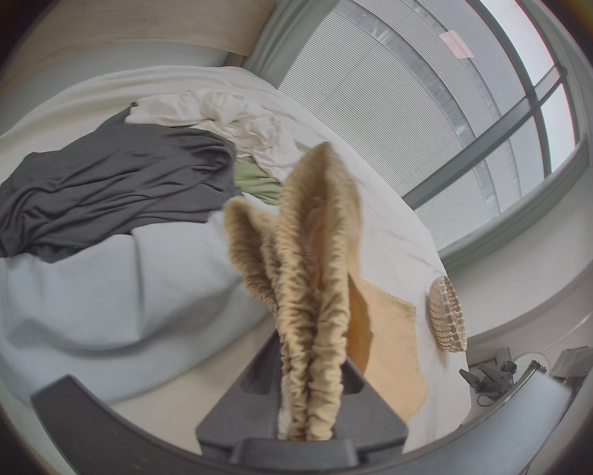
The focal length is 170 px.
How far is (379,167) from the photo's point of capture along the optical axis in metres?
1.168

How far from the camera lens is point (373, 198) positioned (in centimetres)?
59.9

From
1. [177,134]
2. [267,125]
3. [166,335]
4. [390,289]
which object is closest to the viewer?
[166,335]

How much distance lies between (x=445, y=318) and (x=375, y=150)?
3.749ft

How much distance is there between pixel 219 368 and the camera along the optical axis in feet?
0.399

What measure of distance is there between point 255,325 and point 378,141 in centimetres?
132.4

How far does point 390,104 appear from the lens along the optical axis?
84.4 cm

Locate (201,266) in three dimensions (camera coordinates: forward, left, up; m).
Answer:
(0.132, 0.082, -0.024)

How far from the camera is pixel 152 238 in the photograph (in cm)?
11.4

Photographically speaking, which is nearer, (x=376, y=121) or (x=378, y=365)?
(x=378, y=365)

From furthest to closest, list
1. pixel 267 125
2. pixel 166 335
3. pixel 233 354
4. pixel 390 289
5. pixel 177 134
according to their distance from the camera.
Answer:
pixel 390 289 → pixel 267 125 → pixel 177 134 → pixel 233 354 → pixel 166 335

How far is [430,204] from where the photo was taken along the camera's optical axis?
117.1 cm

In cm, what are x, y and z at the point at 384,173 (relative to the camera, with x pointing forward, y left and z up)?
(118.9, -69.2, 50.8)

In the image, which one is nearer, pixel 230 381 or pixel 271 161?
pixel 230 381

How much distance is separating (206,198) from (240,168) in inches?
3.87

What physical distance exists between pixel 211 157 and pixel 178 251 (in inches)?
5.41

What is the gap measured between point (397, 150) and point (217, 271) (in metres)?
1.392

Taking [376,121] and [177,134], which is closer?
[177,134]

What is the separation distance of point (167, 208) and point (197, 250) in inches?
2.13

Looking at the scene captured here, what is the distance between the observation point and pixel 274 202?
27.9 cm

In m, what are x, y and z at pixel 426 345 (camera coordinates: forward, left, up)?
(0.333, -0.352, -0.289)

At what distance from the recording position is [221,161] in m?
0.200

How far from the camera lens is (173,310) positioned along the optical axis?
101mm
